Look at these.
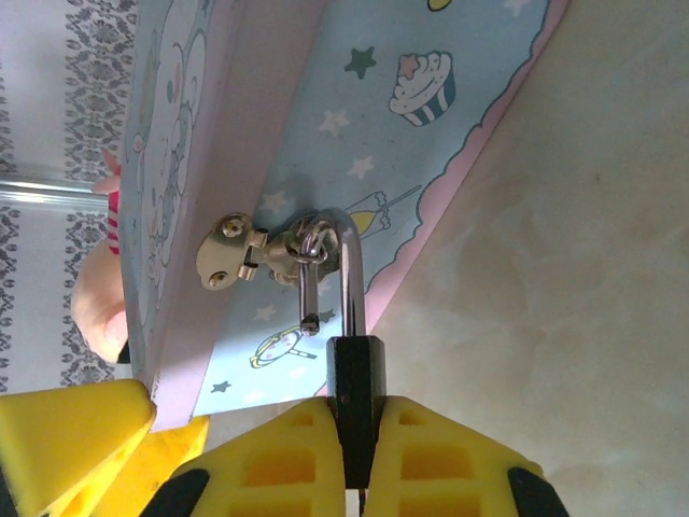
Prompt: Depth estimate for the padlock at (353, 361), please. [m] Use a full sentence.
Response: The padlock at (353, 361) appears at a camera distance of 0.084 m.

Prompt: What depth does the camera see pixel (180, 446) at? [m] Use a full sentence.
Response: As far as I can tell, pixel (180, 446) is 0.162 m from the camera.

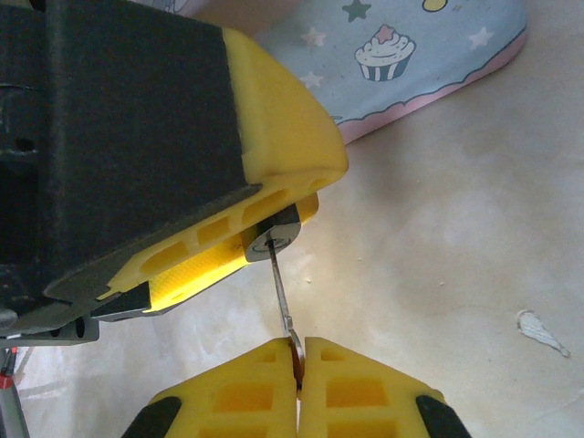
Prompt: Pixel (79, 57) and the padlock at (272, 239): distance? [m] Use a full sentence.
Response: A straight line from pixel (79, 57) to the padlock at (272, 239) would be 0.060 m long.

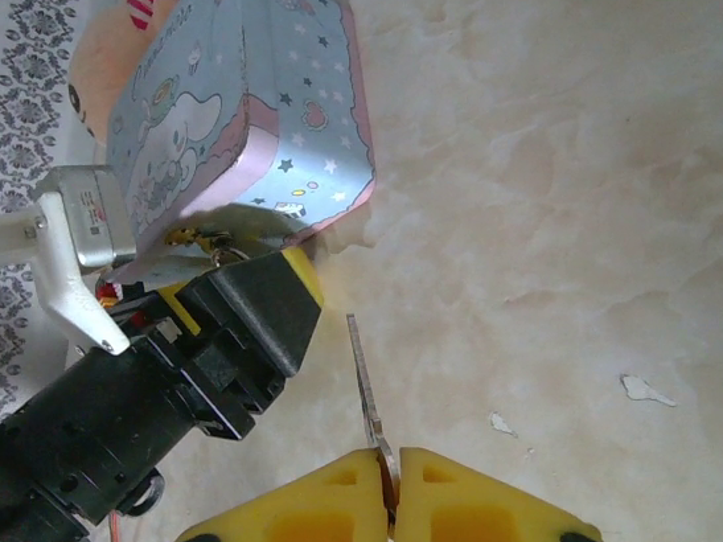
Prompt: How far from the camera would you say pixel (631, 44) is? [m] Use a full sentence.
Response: Pixel (631, 44) has a depth from the camera of 0.172 m.

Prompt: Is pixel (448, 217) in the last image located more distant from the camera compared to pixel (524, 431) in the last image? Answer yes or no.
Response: yes

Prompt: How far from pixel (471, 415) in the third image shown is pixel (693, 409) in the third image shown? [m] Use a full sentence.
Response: Measured point to point, pixel (693, 409) in the third image shown and pixel (471, 415) in the third image shown are 0.078 m apart.

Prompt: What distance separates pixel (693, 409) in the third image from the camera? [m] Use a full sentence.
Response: The camera sees pixel (693, 409) in the third image at a depth of 0.143 m.

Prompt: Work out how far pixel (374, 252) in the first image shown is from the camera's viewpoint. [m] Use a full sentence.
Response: In camera coordinates, pixel (374, 252) in the first image shown has a depth of 0.127 m.

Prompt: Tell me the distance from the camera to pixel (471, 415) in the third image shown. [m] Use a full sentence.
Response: The camera is separated from pixel (471, 415) in the third image shown by 0.198 m.

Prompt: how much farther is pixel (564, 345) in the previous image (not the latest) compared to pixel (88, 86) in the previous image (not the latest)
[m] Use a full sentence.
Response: Subtracting the depth of pixel (88, 86) in the previous image (not the latest) from that of pixel (564, 345) in the previous image (not the latest) gives 0.023 m.

